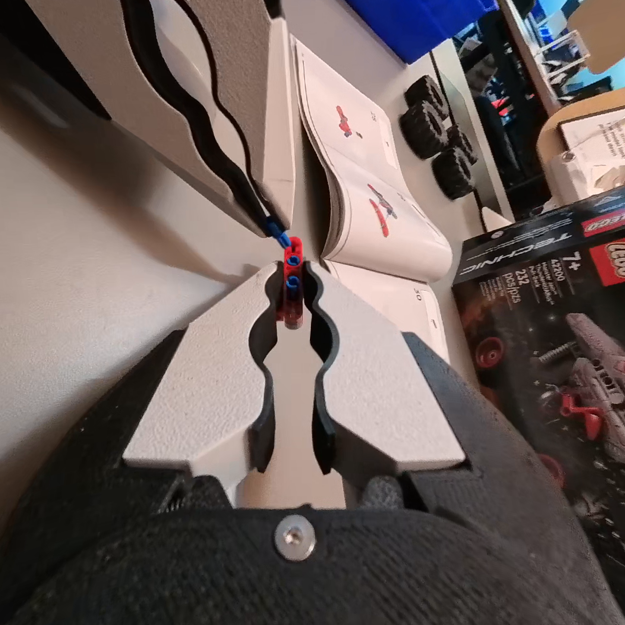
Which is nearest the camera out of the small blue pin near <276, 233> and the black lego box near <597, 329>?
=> the small blue pin
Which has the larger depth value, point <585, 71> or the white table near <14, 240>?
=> point <585, 71>
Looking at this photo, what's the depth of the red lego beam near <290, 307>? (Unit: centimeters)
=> approx. 13.2 centimeters
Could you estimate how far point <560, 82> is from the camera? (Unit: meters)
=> approx. 1.887 meters
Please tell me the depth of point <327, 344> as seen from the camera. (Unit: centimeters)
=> approx. 10.1 centimeters
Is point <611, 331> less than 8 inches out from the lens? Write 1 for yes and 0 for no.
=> 0
